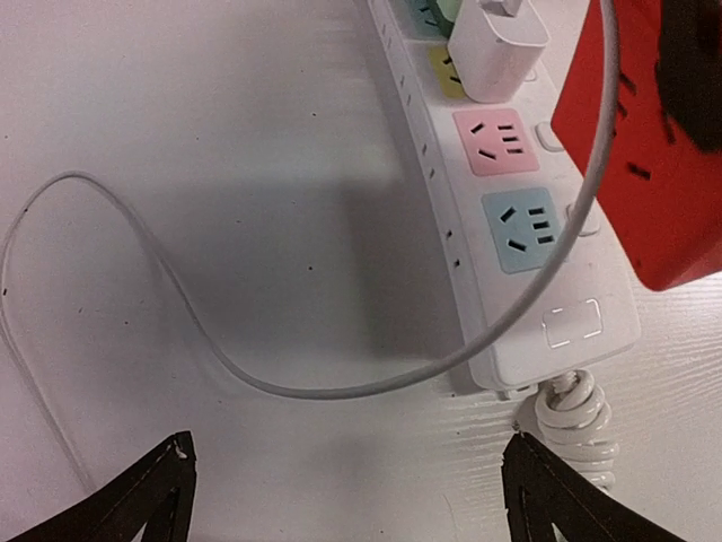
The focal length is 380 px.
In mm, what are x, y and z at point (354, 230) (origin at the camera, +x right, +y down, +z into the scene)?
(2, -15, 177)

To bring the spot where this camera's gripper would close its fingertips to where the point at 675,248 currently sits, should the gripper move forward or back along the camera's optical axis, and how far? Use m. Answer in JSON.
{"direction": "back", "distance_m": 0.035}

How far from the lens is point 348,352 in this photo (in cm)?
16.3

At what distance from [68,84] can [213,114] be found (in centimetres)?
13.4

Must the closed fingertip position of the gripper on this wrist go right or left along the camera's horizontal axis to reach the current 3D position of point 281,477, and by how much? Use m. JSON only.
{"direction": "left", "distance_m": 0.030}

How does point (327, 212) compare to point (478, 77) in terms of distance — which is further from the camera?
point (327, 212)

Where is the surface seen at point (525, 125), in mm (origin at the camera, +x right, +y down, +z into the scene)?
(81, -64, 157)

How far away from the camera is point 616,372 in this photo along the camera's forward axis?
0.527 ft

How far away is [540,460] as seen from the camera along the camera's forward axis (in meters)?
0.07

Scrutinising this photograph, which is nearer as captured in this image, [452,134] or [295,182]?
[452,134]

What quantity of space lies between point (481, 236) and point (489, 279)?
1.7cm

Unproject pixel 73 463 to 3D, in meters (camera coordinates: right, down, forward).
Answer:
(-0.143, 0.103, 0.145)

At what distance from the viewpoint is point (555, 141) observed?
0.15 metres

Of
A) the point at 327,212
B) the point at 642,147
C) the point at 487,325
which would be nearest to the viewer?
the point at 642,147

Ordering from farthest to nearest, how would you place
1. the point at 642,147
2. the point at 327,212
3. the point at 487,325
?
the point at 327,212
the point at 487,325
the point at 642,147

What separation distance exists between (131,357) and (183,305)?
0.124 feet

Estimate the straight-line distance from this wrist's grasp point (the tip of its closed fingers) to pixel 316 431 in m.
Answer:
0.07

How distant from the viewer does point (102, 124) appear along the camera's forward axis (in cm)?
19.2

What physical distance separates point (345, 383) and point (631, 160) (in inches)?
5.30

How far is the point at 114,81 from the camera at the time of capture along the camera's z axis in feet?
0.66

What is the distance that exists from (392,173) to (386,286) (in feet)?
0.18

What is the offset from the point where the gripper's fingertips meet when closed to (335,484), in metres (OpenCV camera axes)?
(-0.006, 0.043, 0.055)

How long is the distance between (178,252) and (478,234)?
0.445 feet

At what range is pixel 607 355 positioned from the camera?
13.4 cm

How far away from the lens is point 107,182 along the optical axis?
7.18 inches

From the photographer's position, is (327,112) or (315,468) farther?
(327,112)

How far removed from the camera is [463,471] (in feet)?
0.49
